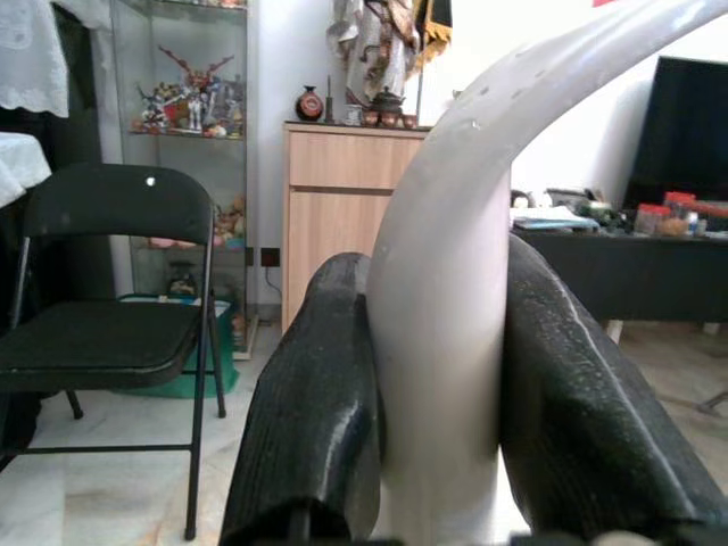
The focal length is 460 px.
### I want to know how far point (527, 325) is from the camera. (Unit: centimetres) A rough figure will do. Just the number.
6

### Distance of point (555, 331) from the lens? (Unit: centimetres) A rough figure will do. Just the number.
6

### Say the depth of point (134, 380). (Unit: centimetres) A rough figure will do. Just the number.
86

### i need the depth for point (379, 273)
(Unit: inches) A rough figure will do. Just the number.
3

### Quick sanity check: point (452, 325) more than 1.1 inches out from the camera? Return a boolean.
true

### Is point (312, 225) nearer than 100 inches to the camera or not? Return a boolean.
true

